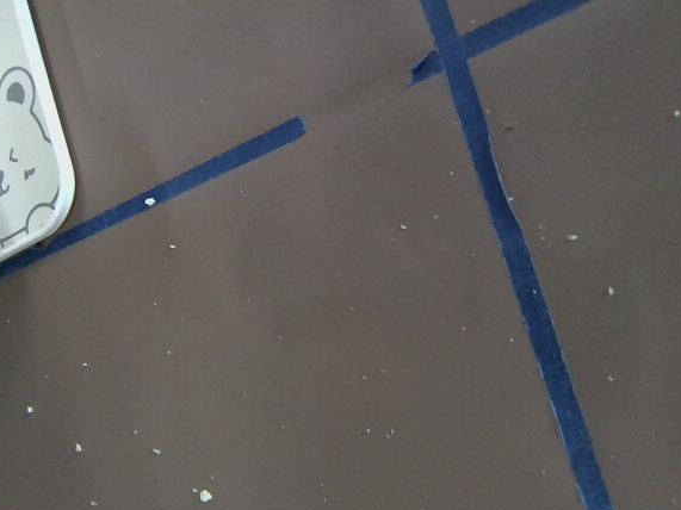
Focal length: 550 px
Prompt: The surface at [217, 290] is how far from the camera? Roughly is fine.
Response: Roughly 0.28 m.

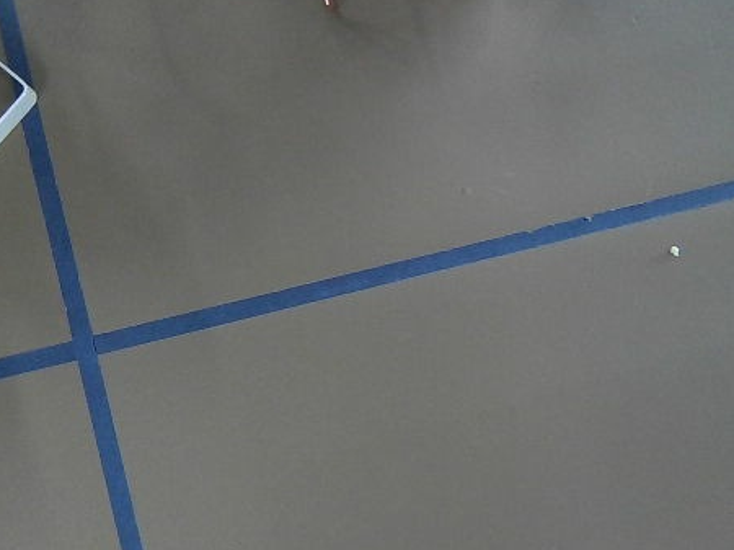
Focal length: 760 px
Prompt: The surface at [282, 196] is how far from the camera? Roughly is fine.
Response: Roughly 0.40 m.

